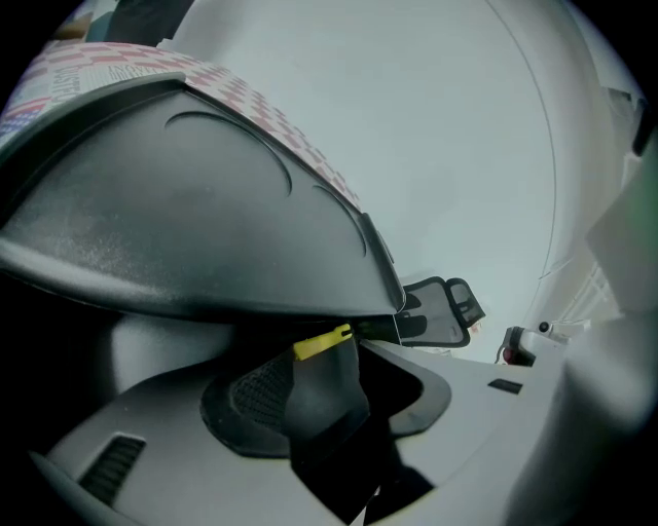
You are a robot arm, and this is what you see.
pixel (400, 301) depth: 15.6 cm
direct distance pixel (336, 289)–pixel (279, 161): 10.8 cm
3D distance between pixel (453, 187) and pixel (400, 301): 87.5 cm
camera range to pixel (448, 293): 85.9 cm
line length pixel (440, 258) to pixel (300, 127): 112.2 cm
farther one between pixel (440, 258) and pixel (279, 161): pixel (440, 258)
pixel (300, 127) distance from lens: 57.6 cm
